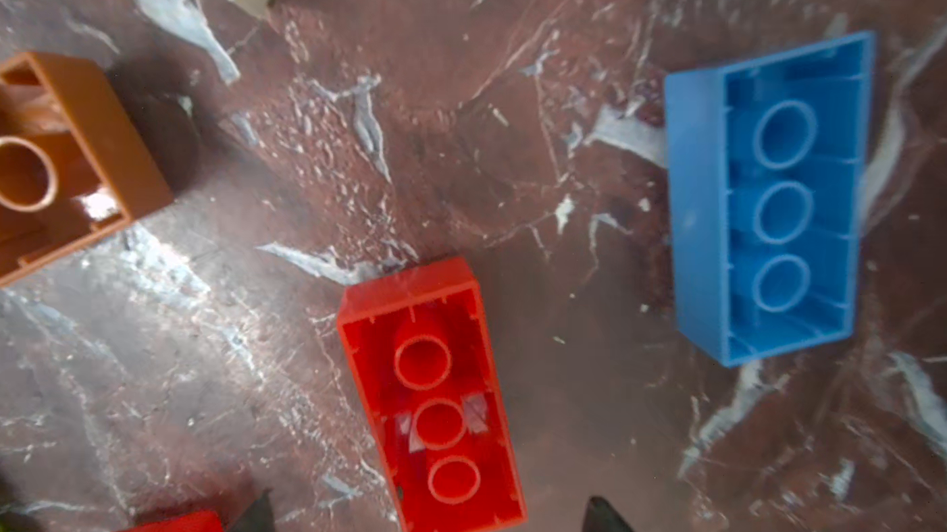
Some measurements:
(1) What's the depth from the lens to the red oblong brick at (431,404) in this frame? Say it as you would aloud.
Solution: Eleven centimetres
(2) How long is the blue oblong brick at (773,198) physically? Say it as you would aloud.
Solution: Six centimetres
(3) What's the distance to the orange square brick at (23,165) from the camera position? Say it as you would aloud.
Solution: Nine centimetres
